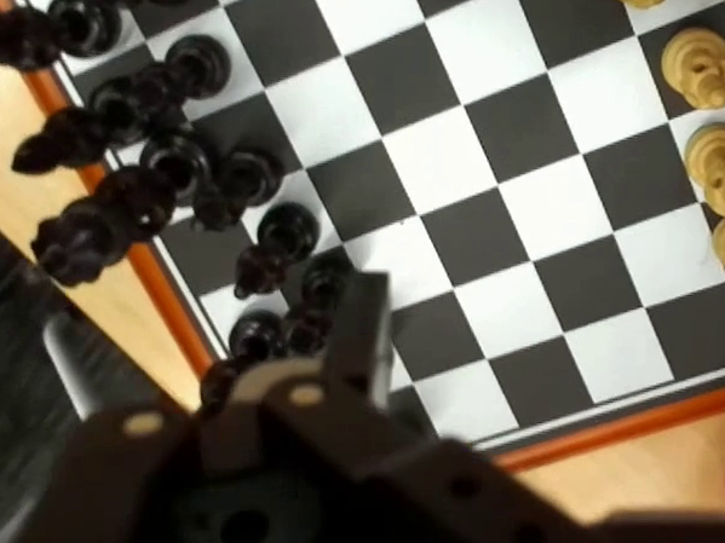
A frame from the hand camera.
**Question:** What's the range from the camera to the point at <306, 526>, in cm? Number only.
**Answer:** 11.8

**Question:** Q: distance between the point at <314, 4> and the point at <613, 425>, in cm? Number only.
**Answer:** 24.6

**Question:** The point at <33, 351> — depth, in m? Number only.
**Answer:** 1.719

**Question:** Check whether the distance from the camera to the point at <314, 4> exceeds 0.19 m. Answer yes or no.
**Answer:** Yes.

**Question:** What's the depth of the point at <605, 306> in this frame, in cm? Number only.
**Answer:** 40.9

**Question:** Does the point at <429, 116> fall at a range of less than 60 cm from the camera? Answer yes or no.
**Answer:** Yes.

